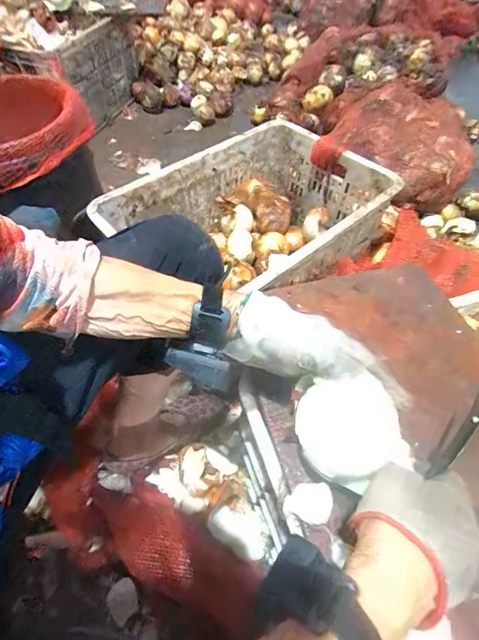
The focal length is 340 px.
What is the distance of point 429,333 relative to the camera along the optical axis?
17.38 inches

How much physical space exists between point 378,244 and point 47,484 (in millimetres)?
820

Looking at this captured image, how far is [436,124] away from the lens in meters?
0.935

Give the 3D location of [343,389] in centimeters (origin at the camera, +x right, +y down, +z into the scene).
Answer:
(9.5, 6.4, 31.4)

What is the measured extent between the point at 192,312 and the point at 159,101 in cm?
141.5

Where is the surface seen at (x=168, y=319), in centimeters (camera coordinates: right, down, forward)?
(-6.7, 0.0, 31.9)

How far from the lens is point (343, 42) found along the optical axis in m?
1.130

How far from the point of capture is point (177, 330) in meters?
0.326

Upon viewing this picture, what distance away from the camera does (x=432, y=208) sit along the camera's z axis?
1.021 m

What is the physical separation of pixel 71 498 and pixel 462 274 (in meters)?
0.850

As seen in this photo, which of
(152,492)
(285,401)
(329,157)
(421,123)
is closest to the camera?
(285,401)

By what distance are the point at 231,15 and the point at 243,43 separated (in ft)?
0.697

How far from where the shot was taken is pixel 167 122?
1.367 metres

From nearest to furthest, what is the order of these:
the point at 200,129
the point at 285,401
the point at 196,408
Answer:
1. the point at 285,401
2. the point at 196,408
3. the point at 200,129

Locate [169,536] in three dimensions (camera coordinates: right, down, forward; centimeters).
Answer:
(-10.0, 30.5, 47.2)

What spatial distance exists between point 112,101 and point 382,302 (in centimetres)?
140.2

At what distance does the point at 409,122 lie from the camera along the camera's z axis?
95.7 cm

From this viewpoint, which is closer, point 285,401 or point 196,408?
point 285,401

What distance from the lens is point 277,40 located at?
5.801ft

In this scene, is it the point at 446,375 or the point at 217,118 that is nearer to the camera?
the point at 446,375

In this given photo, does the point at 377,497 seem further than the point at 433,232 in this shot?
No

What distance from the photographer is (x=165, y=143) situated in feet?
4.454

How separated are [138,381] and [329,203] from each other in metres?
0.655
